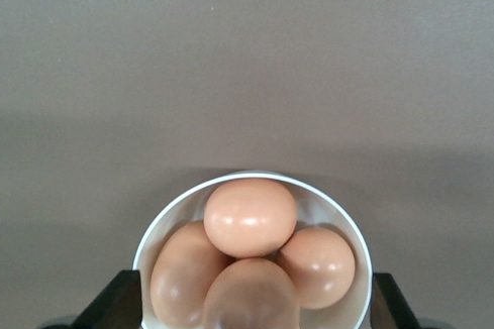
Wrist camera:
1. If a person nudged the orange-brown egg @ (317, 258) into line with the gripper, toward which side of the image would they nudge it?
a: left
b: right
a
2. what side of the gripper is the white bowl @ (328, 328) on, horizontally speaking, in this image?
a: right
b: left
a
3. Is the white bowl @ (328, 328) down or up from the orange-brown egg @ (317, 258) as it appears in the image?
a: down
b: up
a
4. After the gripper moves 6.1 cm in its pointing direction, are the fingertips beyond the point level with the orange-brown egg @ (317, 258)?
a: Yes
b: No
a
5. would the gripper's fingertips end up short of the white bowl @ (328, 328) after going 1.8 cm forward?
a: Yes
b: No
a
